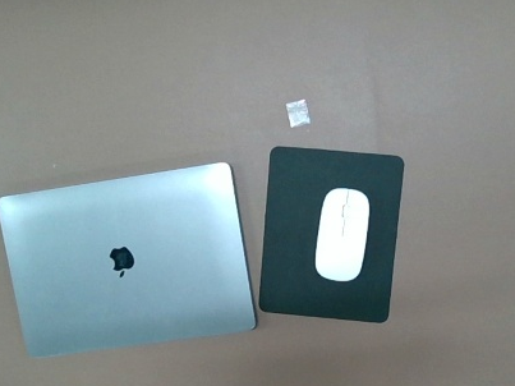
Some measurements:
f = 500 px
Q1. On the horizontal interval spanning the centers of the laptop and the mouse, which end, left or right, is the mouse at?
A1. Right

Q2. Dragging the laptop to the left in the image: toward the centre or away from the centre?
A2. Away from the centre

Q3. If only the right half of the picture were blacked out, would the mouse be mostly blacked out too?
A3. Yes

